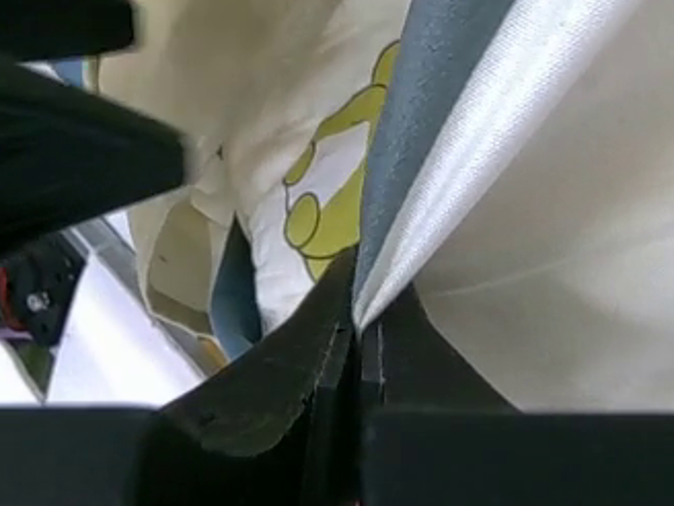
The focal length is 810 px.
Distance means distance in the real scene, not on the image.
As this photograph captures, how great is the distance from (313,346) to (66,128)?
0.076 metres

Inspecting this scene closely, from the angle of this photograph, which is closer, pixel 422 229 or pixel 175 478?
pixel 175 478

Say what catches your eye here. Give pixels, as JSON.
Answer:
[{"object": "emblem", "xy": [325, 192]}]

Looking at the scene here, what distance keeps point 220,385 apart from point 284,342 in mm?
14

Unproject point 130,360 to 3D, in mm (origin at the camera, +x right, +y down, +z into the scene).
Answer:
(-114, 59, 467)

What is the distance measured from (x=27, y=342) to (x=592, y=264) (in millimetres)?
449

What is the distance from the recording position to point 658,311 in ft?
0.562

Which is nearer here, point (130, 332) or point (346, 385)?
point (346, 385)

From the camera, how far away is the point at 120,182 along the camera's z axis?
0.543ft

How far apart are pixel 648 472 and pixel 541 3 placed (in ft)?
0.315

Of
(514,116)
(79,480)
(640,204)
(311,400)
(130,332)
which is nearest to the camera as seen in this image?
(79,480)

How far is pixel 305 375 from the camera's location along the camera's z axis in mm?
89

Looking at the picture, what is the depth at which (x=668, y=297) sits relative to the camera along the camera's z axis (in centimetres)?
17.0

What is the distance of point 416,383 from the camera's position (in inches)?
3.37

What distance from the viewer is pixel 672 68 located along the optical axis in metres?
0.155

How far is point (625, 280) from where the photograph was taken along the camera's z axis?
172mm

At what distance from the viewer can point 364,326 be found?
0.346 ft

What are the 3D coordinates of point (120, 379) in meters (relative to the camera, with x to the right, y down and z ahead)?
(-0.122, 0.070, 0.478)
